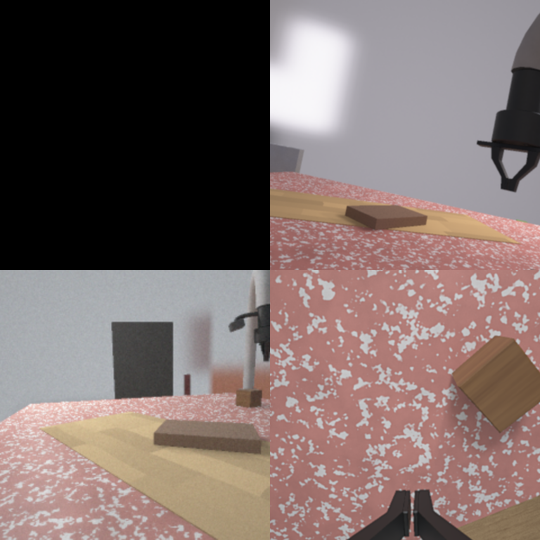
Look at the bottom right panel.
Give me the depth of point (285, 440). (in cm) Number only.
29.6
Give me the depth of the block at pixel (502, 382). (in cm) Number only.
19.3
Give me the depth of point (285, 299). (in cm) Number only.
24.5
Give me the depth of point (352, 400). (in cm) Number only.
27.2
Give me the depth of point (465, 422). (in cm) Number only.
26.9
